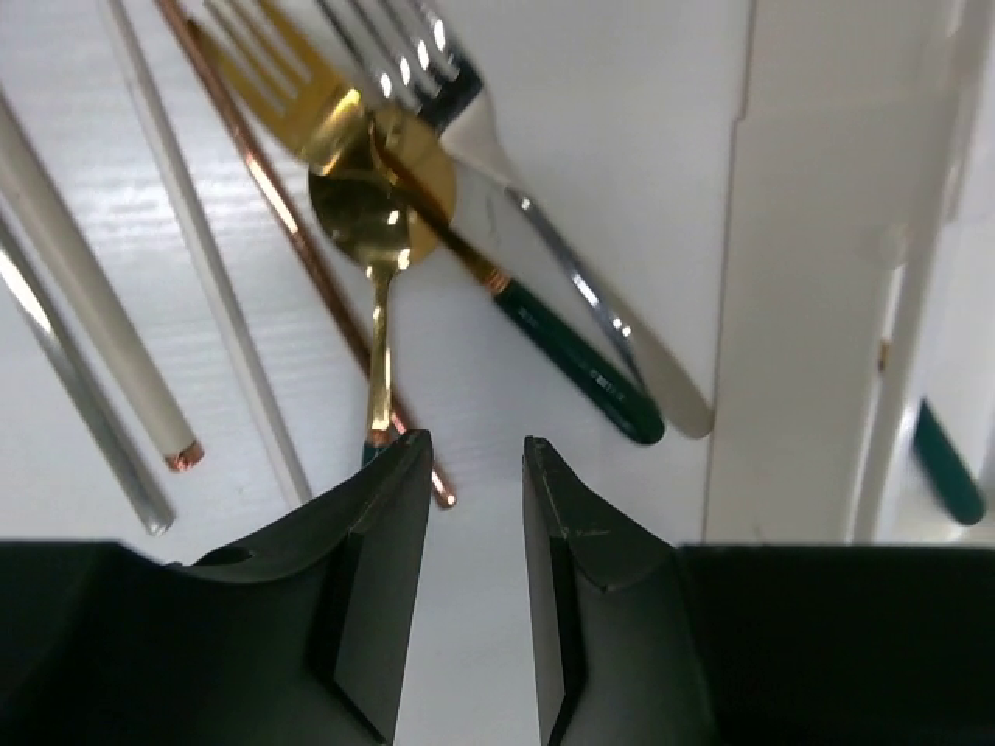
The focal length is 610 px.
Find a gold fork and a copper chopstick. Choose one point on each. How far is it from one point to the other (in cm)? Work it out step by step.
Gold fork: at (313, 109), depth ≈ 16.0 cm
Copper chopstick: at (260, 170), depth ≈ 17.3 cm
Difference in the image plane ≈ 2.2 cm
Depth difference = 17.3 - 16.0 = 1.3 cm
Distance = sqrt(difference in the image plane^2 + depth difference^2) = sqrt(2.2^2 + 1.3^2) = 2.6 cm
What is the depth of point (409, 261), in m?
0.179
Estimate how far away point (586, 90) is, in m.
0.181
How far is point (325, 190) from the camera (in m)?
0.168
